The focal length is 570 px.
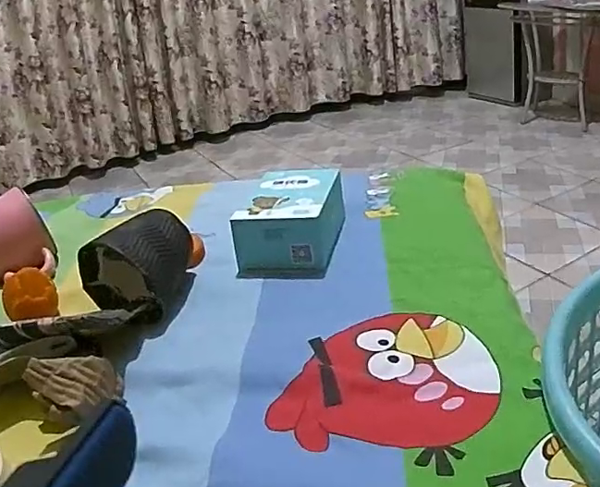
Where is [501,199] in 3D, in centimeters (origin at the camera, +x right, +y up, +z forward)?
(62.2, 13.8, 168.6)

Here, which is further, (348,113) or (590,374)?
(348,113)

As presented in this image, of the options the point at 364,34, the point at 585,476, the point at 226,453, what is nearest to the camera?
the point at 585,476

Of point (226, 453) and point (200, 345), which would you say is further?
point (200, 345)

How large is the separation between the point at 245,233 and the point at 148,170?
211.0cm

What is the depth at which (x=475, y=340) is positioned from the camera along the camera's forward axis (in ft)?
1.09

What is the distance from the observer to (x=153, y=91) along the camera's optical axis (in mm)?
2433

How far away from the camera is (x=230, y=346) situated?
14.30 inches

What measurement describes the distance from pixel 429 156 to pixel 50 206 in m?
1.69

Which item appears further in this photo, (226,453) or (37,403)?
(37,403)

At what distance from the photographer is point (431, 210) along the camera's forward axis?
1.675 ft

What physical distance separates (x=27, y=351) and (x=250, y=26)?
247.7cm

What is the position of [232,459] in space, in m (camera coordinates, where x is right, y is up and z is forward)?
(-0.036, -0.109, 0.273)

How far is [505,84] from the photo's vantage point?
2.71 metres

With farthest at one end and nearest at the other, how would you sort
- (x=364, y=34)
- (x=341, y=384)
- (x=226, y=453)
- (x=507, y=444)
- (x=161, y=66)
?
1. (x=364, y=34)
2. (x=161, y=66)
3. (x=341, y=384)
4. (x=226, y=453)
5. (x=507, y=444)

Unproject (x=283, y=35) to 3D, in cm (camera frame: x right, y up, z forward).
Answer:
(-9.6, 100.3, 263.5)

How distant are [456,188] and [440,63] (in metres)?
2.65

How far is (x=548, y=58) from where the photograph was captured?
2.46 meters

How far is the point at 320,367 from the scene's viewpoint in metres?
0.33

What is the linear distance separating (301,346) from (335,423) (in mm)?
72

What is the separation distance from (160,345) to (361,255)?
0.17 m

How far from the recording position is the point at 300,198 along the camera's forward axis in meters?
0.46

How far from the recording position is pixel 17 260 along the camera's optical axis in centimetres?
48.3
